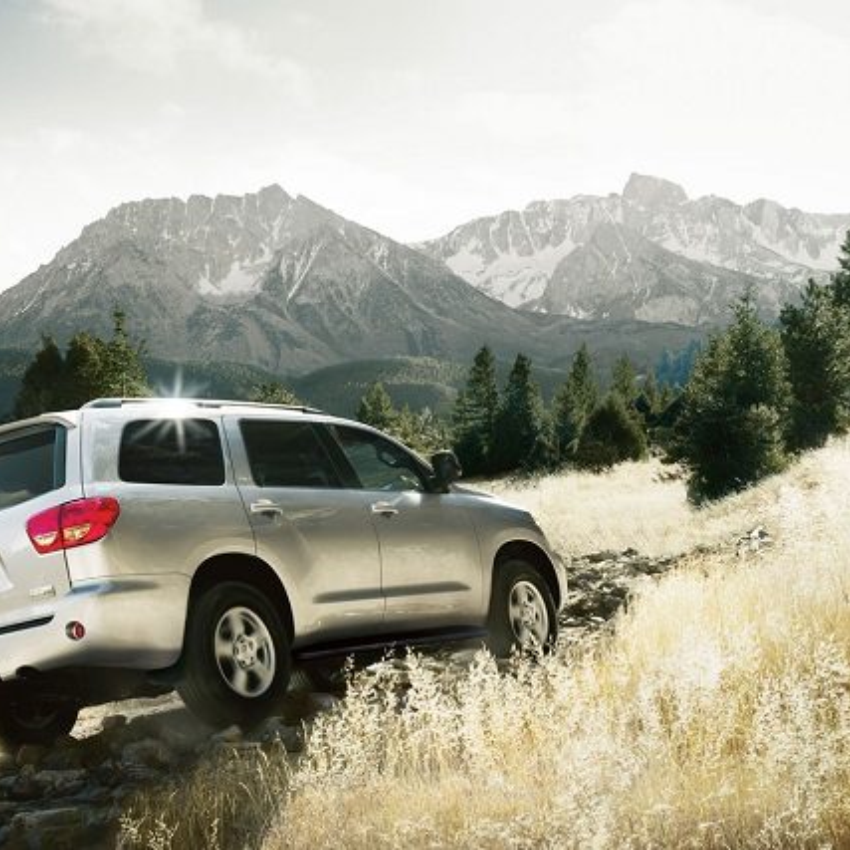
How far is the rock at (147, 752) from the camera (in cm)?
671.5
